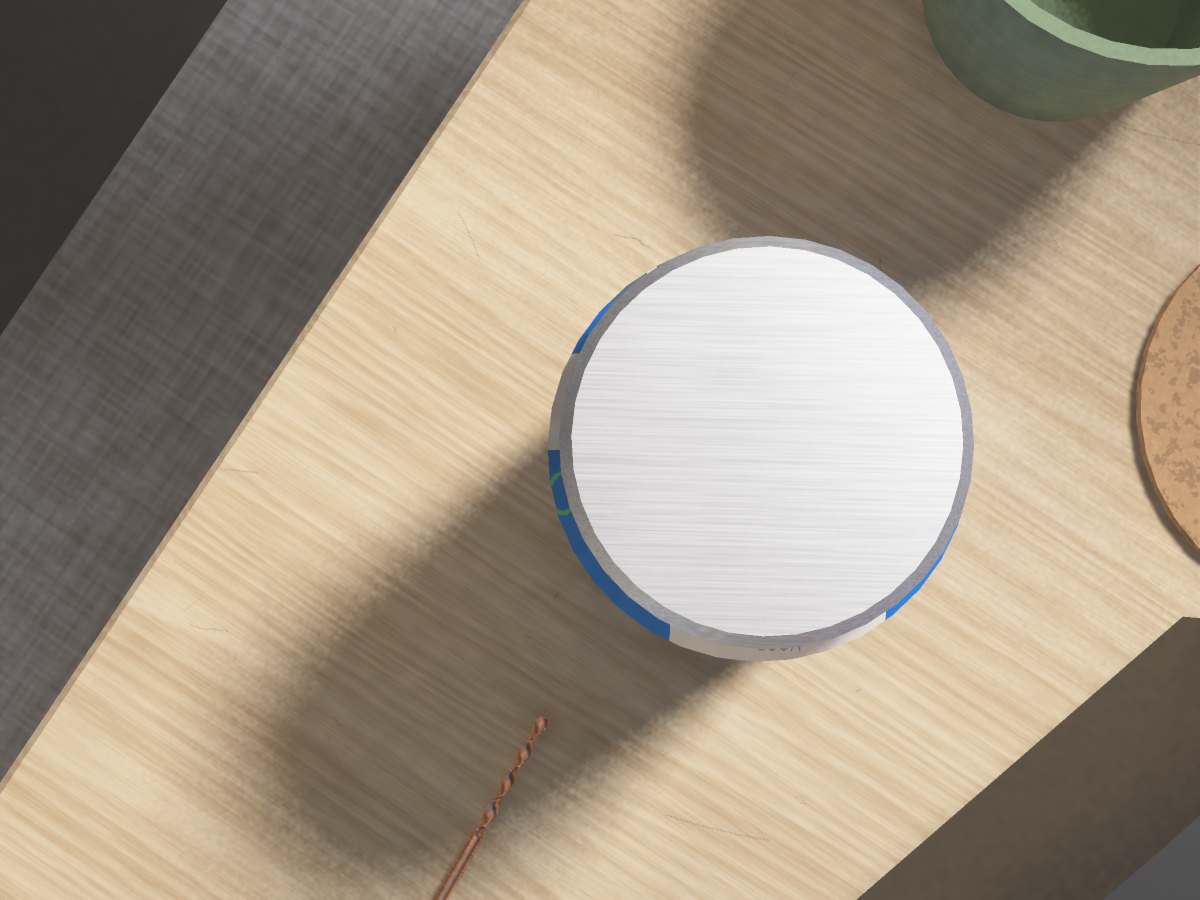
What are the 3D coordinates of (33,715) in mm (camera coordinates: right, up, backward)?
(-374, -175, -1192)

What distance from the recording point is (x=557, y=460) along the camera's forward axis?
0.956ft

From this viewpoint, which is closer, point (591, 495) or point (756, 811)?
point (591, 495)

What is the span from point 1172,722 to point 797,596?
107 millimetres

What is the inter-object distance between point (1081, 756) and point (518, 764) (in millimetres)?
122

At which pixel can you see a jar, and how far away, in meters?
(761, 448), 0.272 meters

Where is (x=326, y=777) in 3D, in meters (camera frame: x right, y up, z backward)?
(-0.061, -0.074, -0.406)

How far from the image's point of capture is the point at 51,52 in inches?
40.83

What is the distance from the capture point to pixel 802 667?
405mm

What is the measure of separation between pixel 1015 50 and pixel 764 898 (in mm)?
190

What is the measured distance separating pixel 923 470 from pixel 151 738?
0.695ft

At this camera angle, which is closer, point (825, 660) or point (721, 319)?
point (721, 319)

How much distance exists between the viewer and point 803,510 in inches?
10.68

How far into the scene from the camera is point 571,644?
40.7 cm

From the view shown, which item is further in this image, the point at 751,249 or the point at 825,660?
the point at 825,660

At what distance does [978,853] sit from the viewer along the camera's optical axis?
0.359m

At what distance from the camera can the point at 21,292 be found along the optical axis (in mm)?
1199

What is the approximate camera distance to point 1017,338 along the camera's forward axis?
409 mm
